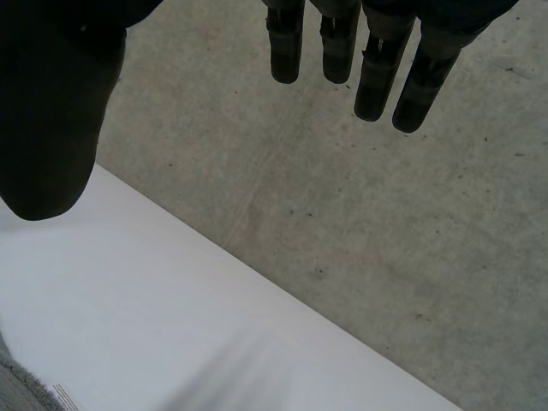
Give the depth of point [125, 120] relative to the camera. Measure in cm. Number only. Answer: 82.8
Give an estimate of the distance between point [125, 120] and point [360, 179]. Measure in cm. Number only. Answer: 58.2
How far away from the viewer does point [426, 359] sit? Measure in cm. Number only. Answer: 63.2
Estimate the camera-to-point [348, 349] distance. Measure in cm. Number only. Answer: 61.1
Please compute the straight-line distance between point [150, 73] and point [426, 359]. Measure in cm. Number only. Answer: 85.6
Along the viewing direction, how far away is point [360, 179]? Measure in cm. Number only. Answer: 65.7
